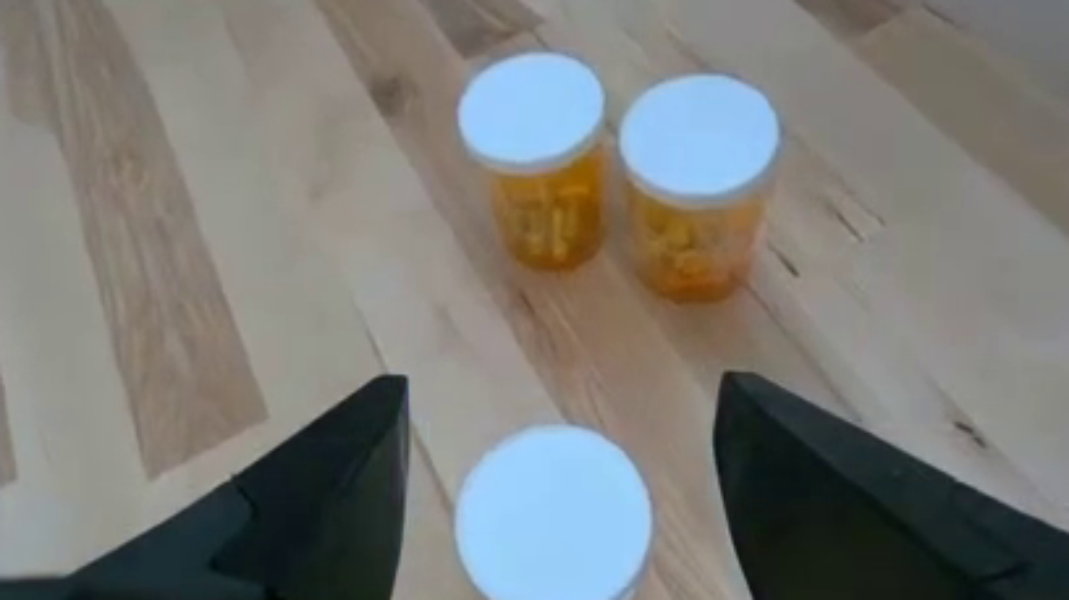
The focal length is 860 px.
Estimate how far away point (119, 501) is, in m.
0.29
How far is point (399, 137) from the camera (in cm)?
35.7
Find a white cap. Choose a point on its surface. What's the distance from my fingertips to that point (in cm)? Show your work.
Where the fingertips would meet: at (569, 415), depth ≈ 10.9 cm
White cap: at (554, 501), depth ≈ 19.6 cm
Ahead = object depth − fingertip depth = 19.6 − 10.9 = 8.7 cm
Right of the fingertips ≈ 0.5 cm
Down from the fingertips ≈ 3.5 cm
Straight-line distance = √(ahead² + right² + down²) = √(8.7² + 0.5² + 3.5²) = 9.4 cm
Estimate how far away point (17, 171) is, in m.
0.39
